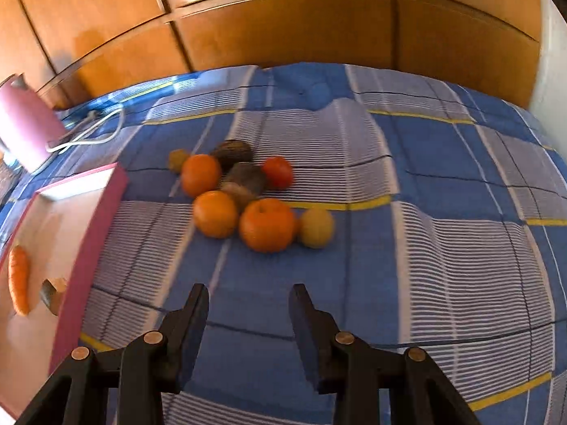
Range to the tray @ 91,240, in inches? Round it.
8 inches
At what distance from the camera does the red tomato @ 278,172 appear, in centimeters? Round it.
20 centimeters
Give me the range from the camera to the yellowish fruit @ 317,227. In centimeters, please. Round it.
16 centimeters
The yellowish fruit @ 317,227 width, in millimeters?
25 millimeters
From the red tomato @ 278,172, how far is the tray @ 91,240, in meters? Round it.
0.18 meters
